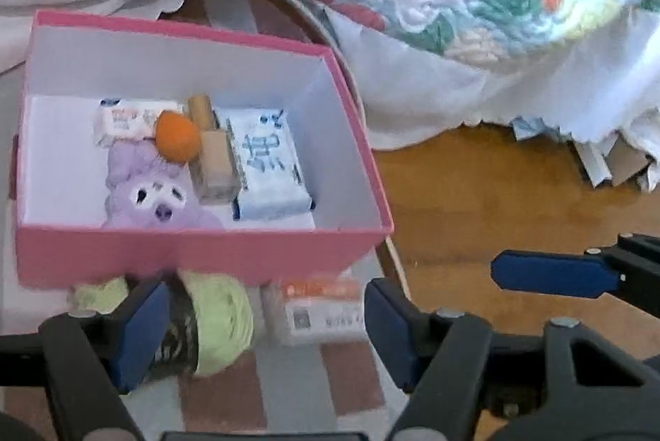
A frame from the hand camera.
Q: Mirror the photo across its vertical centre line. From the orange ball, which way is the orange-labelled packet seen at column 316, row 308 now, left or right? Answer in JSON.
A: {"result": "left"}
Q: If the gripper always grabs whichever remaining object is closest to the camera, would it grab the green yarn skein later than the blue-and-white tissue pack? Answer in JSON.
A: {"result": "no"}
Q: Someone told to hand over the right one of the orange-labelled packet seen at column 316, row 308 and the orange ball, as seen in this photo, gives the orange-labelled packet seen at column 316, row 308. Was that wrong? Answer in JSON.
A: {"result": "no"}
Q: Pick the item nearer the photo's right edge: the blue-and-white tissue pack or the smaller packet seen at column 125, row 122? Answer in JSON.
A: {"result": "the blue-and-white tissue pack"}
